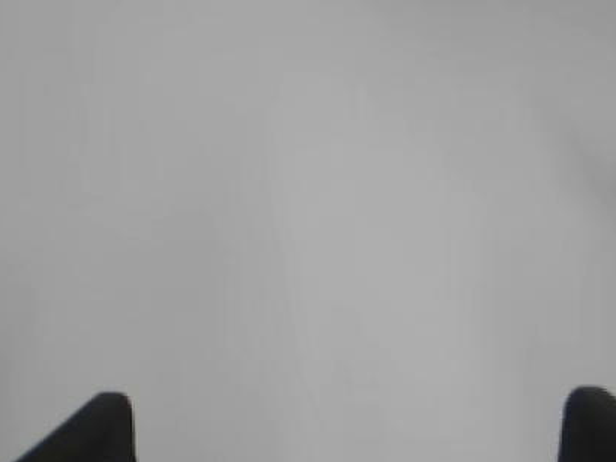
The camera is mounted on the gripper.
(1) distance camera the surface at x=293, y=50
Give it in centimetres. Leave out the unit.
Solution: 62.0
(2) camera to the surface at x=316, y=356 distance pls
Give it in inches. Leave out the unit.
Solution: 16.6
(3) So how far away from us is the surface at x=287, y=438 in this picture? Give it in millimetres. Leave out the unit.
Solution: 388
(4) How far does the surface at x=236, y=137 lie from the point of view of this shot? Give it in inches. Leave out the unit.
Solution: 21.6
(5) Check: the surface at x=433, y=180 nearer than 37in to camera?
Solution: Yes.
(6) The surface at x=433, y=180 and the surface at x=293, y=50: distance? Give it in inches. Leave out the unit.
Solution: 7.4
